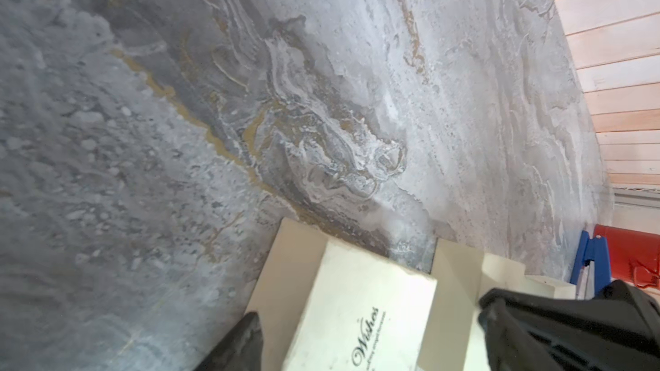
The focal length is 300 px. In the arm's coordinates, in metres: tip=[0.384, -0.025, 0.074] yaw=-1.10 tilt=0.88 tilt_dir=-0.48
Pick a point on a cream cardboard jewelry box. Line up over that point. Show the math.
Cream cardboard jewelry box: at (341, 305)
Going straight down, the gripper lands at: (341, 302)
Offset right in the image: about 0.000 m
Offset up in the image: about -0.001 m
Image right, in the arm's axes = (cos(yaw), sin(yaw)) = (cos(-1.10), sin(-1.10)) = (0.454, -0.891)
Image up, in the arm's axes = (-sin(yaw), cos(yaw)) = (0.891, 0.454)
Move = offset right * image right + offset up * image up = 0.000 * (0.454, -0.891) + (-0.001) * (0.891, 0.454) = (-0.001, 0.000) m
New position = tip + move = (0.384, -0.025) + (-0.001, 0.000) = (0.383, -0.025) m
Distance to move = sqrt((-0.001)^2 + 0.000^2) = 0.001 m
Already lined up (within 0.02 m)? 0.001 < 0.02, so yes
